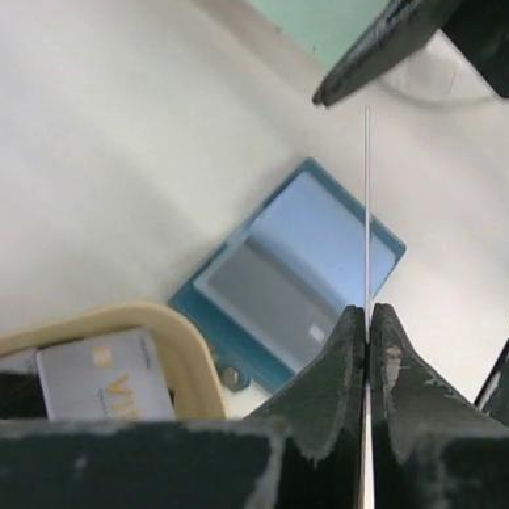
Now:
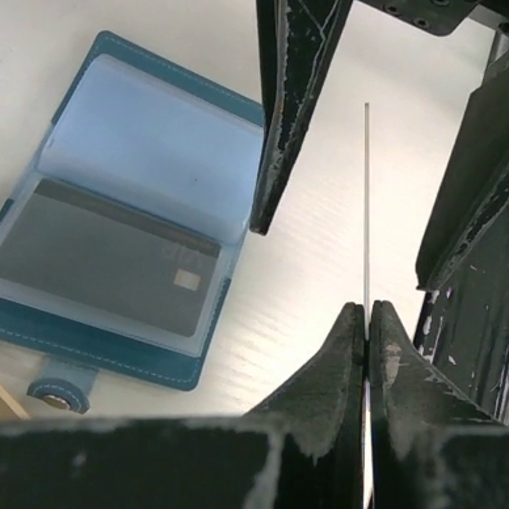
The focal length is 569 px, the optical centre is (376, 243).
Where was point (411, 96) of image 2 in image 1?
[493, 261]
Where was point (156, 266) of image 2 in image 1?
[301, 317]
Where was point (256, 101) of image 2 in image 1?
[390, 231]
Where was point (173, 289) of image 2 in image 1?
[307, 335]
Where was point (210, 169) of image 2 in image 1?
[351, 265]
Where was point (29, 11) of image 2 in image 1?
[269, 133]
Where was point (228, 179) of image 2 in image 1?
[361, 275]
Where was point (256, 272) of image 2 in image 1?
hidden
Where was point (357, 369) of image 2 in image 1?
on the gripper
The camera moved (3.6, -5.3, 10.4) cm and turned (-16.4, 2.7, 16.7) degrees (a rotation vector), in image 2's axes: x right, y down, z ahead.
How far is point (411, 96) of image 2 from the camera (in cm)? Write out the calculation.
In image 1: (493, 261)
Lens distortion: small
With the camera's turn undone = (493, 261) rotated by (16.4, -2.7, -16.7) degrees = (446, 66)
Parallax in x = 446 - 411 = 35 px
Pixels from centre = 446 - 376 = 70 px
Depth = (focal length · move right - pixels from centre · move ahead) / parallax = (569 · 3.6 - 70 · 10.4) / 35 = (2048.4 - 728) / 35 = 1320.4 / 35 = 37.7 cm
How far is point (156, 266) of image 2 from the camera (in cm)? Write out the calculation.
In image 1: (301, 317)
Lens distortion: small
With the camera's turn undone = (301, 317) rotated by (16.4, -2.7, -16.7) degrees = (275, 178)
Parallax in x = 275 - 156 = 119 px
Pixels from centre = 275 - 376 = -101 px
Depth = (focal length · move right - pixels from centre · move ahead) / parallax = (569 · 3.6 - (-101) · 10.4) / 119 = (2048.4 - (-1050.4)) / 119 = 3098.8 / 119 = 26.0 cm
